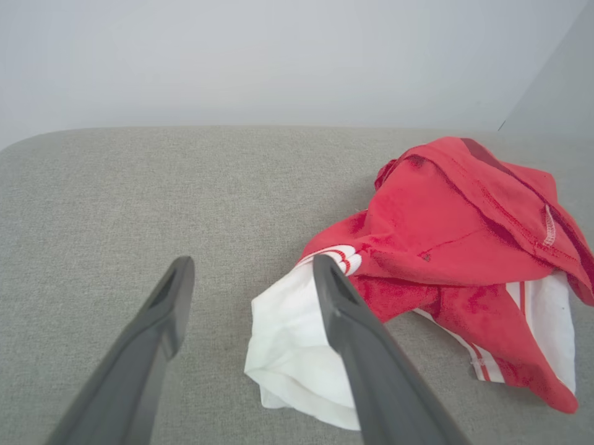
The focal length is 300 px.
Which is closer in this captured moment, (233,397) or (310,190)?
(233,397)

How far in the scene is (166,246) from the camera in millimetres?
277

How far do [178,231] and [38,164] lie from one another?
0.743ft

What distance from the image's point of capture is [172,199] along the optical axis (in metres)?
0.31

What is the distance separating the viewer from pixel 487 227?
0.26 m

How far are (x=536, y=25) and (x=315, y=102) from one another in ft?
1.41

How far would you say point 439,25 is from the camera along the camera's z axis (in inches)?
21.68

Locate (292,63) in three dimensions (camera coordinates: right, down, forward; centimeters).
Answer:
(-0.7, -28.9, 54.7)

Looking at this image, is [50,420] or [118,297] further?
[118,297]

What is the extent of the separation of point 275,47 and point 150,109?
263 mm

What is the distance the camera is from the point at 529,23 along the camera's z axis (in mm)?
583

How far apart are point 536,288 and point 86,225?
15.90 inches

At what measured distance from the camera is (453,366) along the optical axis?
0.843 ft

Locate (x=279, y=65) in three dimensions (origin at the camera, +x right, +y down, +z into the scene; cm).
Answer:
(-3.1, -28.6, 54.5)

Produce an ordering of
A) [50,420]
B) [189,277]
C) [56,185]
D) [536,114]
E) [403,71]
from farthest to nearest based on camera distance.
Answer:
1. [536,114]
2. [403,71]
3. [56,185]
4. [50,420]
5. [189,277]

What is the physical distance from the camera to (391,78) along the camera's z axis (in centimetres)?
61.7

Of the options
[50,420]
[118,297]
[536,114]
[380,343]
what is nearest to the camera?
[380,343]

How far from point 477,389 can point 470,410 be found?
0.02m

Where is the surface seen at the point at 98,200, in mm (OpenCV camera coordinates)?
(-211, -23, 301)

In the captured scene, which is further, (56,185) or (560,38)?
(560,38)

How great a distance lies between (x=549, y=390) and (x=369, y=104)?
1.857ft

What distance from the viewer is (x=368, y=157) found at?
399 millimetres

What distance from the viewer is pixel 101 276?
251 mm
